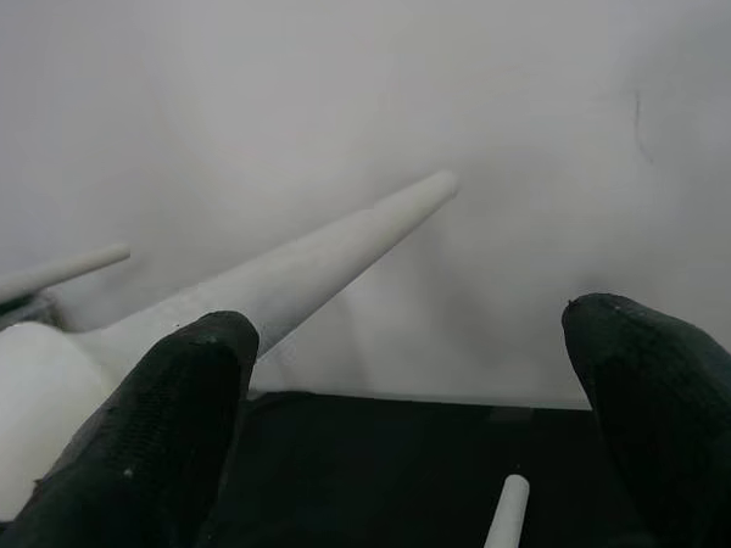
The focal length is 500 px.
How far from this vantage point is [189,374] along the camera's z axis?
7.3 centimetres

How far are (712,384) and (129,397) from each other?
7.7 centimetres

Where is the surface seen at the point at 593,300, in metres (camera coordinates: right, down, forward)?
(0.043, 0.005, 0.092)

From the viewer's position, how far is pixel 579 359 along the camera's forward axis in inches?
3.53

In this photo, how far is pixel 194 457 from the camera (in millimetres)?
69

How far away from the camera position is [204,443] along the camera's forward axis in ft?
0.24

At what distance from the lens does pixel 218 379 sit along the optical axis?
3.01 inches

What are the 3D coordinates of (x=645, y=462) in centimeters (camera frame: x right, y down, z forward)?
(3.9, 2.7, 6.9)

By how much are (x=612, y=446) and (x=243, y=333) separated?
0.214ft

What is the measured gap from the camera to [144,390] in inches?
2.74

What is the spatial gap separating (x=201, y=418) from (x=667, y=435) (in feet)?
0.21

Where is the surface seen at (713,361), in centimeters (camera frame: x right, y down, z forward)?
(4.7, 1.2, 6.5)

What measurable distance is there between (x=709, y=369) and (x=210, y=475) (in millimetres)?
71

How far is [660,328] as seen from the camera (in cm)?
7.3

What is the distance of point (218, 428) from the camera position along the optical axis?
7.6 cm

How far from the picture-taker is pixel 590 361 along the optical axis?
84 millimetres
